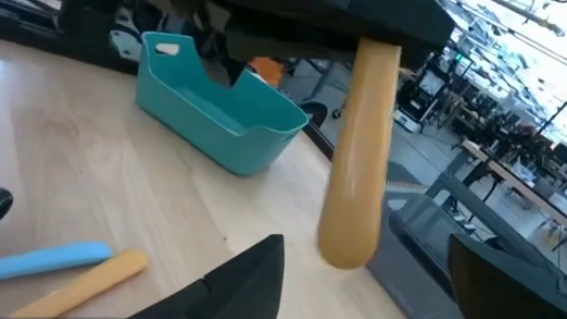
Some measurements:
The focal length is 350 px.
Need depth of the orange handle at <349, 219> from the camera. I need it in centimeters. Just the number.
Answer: 8.4
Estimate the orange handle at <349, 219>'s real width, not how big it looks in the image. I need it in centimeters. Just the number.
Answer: 1.4
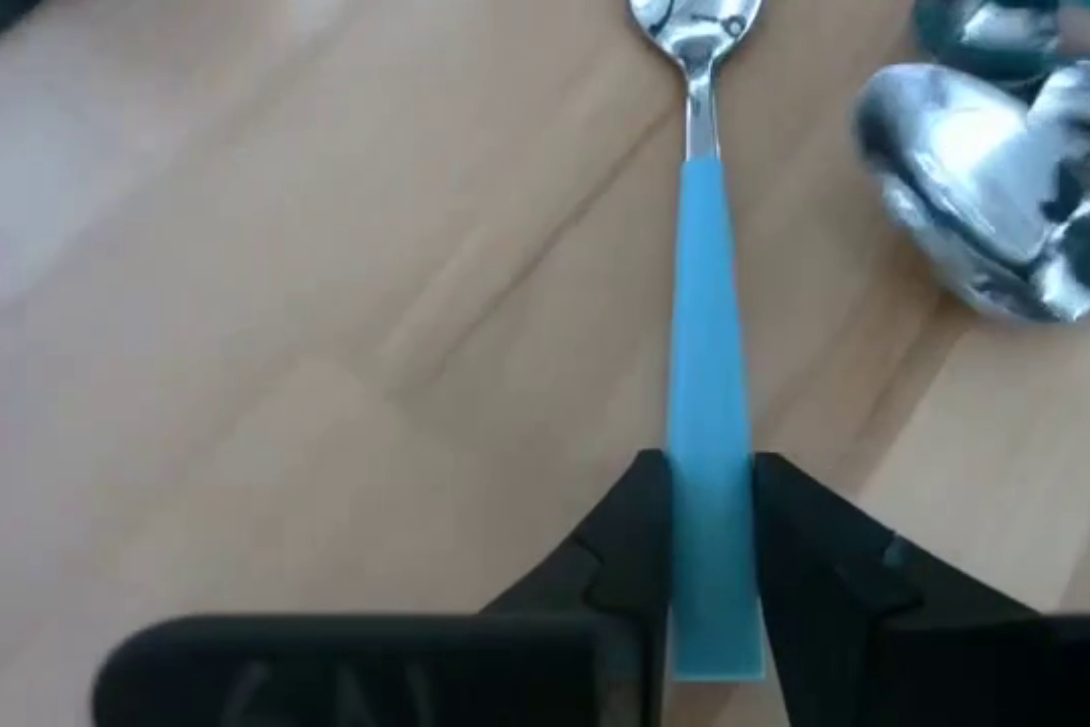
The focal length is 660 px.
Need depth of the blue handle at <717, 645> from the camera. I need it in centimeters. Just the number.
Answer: 9.0
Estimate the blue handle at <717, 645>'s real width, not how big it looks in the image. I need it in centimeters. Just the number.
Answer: 1.3
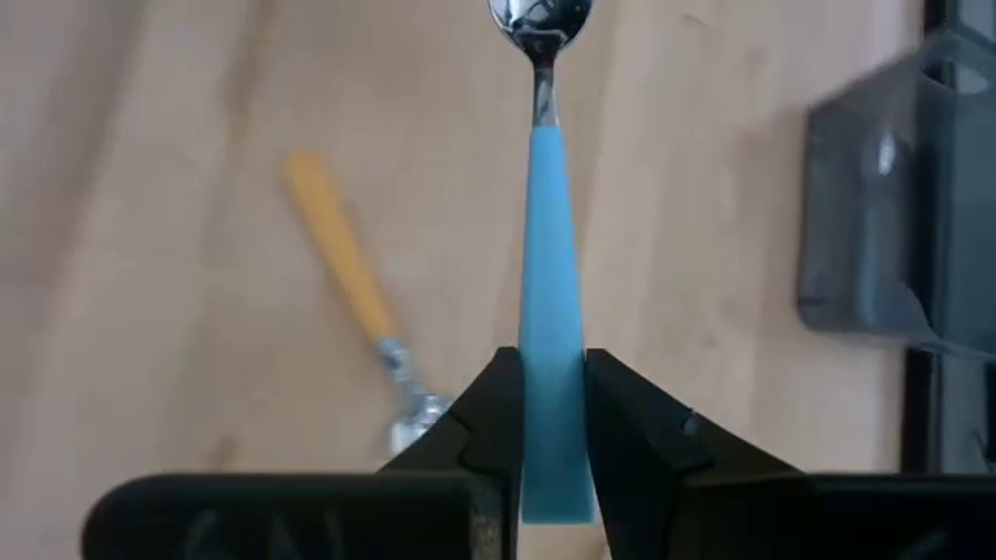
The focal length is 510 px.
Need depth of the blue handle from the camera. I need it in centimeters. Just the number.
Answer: 9.0
